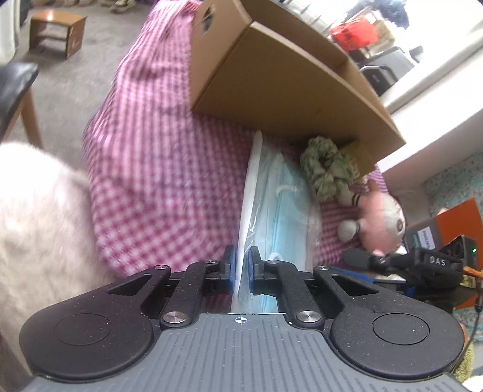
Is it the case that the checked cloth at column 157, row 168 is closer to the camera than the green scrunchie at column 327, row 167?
Yes
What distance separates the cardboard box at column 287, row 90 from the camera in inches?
Roughly 8 in from the viewpoint.
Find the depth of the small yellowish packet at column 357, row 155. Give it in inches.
Approximately 12 in.
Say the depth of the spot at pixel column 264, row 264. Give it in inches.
Approximately 4 in.
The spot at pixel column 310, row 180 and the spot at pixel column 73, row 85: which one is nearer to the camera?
Should be the spot at pixel column 310, row 180.
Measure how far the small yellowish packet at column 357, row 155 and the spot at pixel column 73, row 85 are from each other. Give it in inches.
37 in
